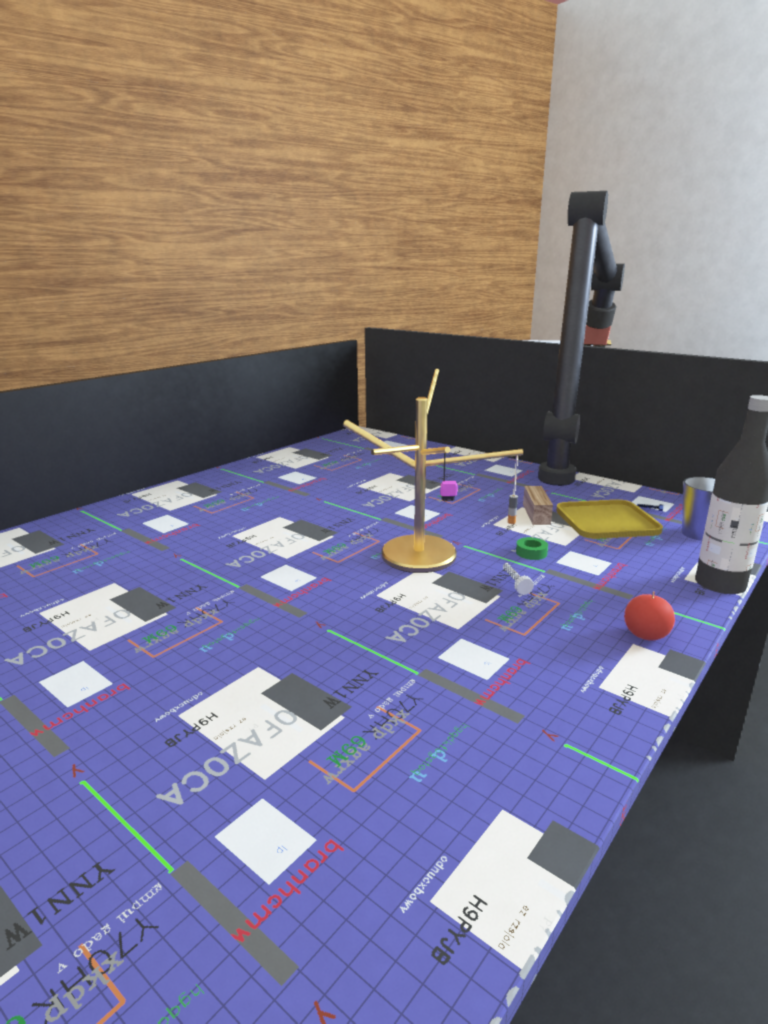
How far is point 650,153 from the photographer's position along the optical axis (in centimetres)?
336.0

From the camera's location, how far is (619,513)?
4.205 ft

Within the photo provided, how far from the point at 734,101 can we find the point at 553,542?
3.02m

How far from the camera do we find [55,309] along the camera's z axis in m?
2.65

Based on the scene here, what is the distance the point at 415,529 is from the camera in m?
1.08

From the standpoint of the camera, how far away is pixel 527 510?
50.69 inches

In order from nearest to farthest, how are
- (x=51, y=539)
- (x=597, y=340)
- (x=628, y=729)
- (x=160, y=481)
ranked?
(x=628, y=729) → (x=51, y=539) → (x=160, y=481) → (x=597, y=340)

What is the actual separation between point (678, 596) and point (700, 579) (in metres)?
0.06

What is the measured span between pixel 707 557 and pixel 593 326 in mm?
835

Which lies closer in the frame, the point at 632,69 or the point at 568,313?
the point at 568,313

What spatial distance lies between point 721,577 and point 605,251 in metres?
0.82

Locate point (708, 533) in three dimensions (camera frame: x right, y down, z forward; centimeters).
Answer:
(50.6, 3.4, 98.1)

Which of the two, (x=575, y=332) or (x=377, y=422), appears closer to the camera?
(x=575, y=332)

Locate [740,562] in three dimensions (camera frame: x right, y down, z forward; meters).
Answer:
(0.545, 0.077, 0.961)

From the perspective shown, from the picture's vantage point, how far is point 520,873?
0.54m

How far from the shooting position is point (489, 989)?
456 mm

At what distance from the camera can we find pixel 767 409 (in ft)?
2.94
